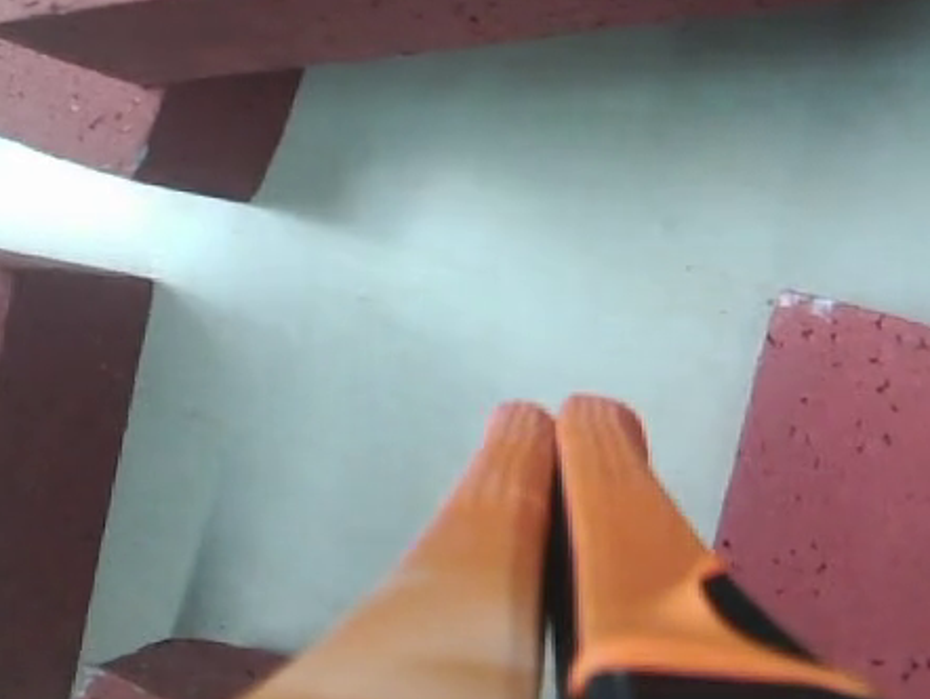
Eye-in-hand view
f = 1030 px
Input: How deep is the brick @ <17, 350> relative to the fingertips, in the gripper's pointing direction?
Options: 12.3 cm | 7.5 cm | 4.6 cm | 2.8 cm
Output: 12.3 cm
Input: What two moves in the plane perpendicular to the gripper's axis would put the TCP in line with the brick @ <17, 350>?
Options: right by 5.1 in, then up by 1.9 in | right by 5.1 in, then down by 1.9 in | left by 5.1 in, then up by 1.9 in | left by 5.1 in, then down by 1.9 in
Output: left by 5.1 in, then down by 1.9 in
